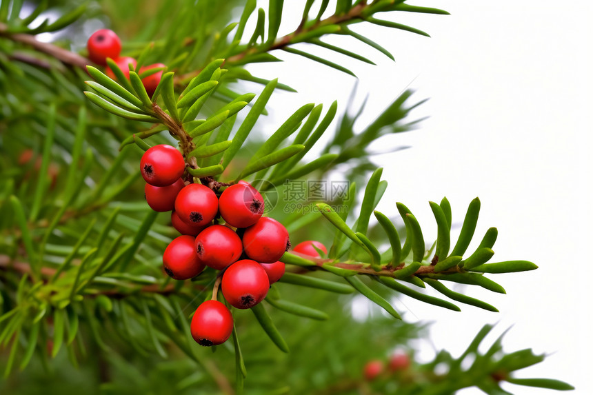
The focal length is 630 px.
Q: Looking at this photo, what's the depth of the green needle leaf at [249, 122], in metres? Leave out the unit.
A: 0.115
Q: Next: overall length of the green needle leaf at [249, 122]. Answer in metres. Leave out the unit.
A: 0.019
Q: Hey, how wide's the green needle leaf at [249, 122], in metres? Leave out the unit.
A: 0.002
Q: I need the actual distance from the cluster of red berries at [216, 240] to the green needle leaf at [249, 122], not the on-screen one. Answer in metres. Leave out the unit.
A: 0.023
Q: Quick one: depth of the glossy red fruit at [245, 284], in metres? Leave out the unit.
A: 0.108
